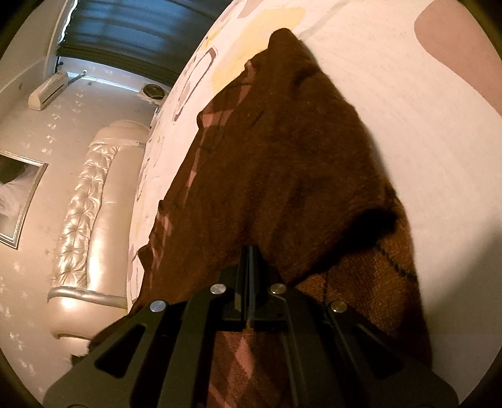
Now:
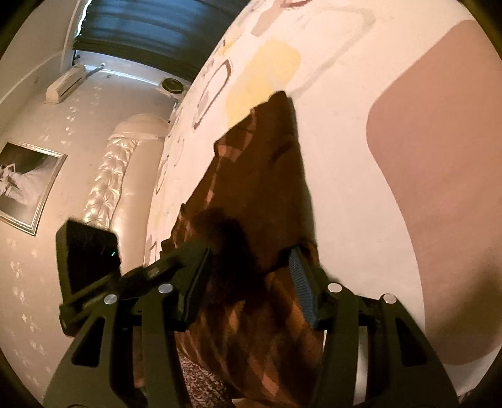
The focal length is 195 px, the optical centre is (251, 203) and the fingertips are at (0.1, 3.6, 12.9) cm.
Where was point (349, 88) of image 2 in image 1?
[378, 16]
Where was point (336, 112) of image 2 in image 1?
[369, 36]
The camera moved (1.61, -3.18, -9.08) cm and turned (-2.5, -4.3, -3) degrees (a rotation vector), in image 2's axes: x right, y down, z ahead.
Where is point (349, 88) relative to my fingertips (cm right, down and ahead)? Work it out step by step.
Match in image 1: (378, 16)
Lens distortion: too large to triangulate
Depth by eye ≈ 14.4 cm
Right of the camera ≈ 9.3 cm
Down from the camera ≈ -10.9 cm
Offset = (right, down, depth) - fingertips = (9.3, -10.9, 14.4) - (0.1, 3.6, 12.9) = (9.2, -14.5, 1.5) cm
Between the fingers? no
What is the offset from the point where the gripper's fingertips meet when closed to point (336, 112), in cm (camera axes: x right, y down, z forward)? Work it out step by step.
Match in image 1: (369, 36)
Lens distortion: too large to triangulate
Depth by eye ≈ 15.5 cm
Right of the camera ≈ 7.9 cm
Down from the camera ≈ -8.5 cm
Offset = (right, down, depth) - fingertips = (7.9, -8.5, 15.5) - (0.1, 3.6, 12.9) = (7.8, -12.1, 2.6) cm
Between the fingers? no
